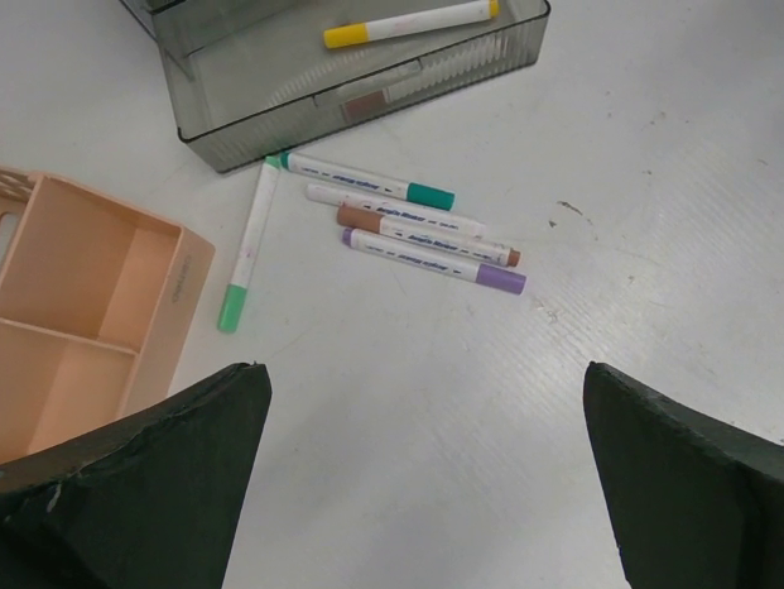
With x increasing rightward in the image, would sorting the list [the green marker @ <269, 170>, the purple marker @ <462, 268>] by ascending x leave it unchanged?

yes

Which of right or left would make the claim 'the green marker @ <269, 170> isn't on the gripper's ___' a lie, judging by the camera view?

left

